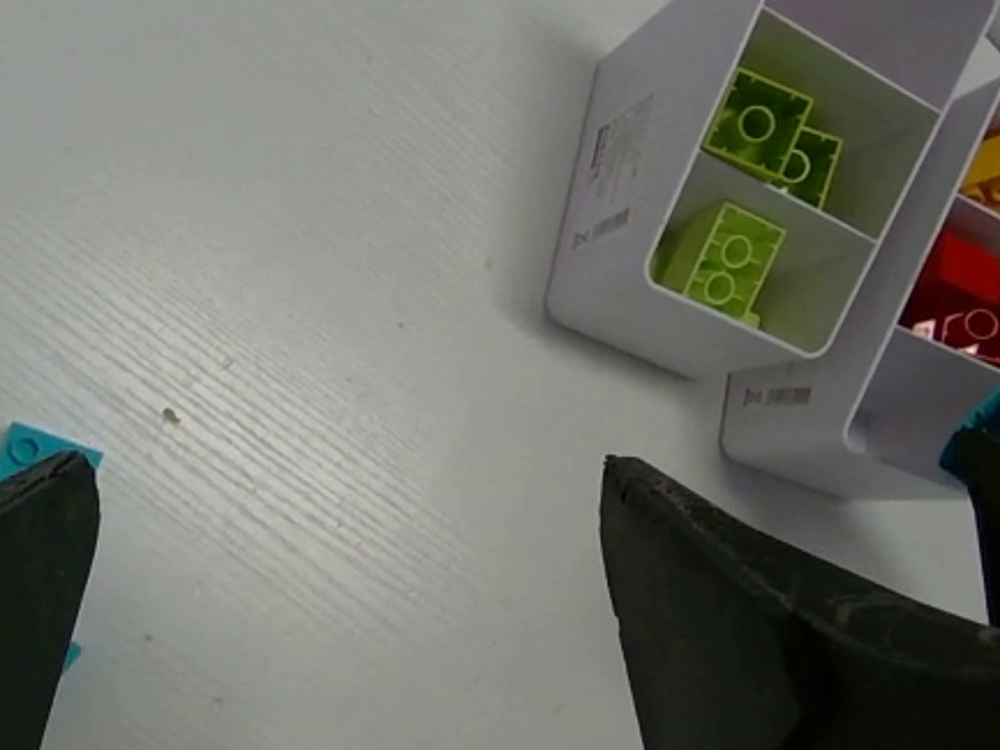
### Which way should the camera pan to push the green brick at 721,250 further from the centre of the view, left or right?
left

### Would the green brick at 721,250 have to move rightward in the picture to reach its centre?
no

